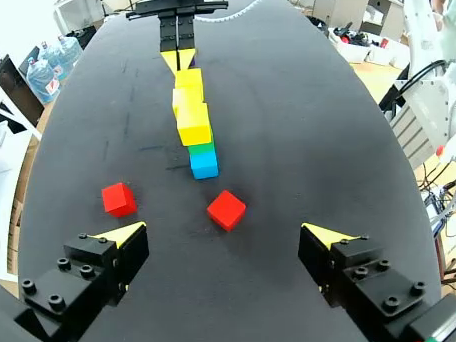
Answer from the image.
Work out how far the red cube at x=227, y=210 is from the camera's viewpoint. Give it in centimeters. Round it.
21 cm

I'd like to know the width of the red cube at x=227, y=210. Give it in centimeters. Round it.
3 cm

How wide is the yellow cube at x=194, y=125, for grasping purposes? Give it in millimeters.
31 mm

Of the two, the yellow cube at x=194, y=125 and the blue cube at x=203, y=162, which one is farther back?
the blue cube

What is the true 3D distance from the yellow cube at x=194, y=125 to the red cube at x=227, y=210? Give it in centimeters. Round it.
9 cm

